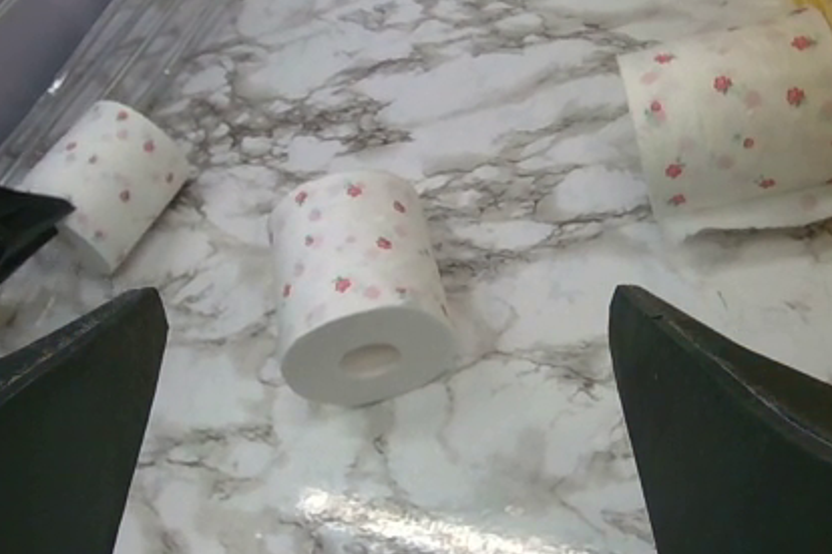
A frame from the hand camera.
Starting at the middle of the photo, does the path to the white red-dotted paper towel roll at (115,165) head away from or towards the left border?
=> Towards.
Suppose the robot wants the white red-dotted paper towel roll at (115,165) to leave its view as fast as possible. Should it rotate the camera right or left?
=> Right.
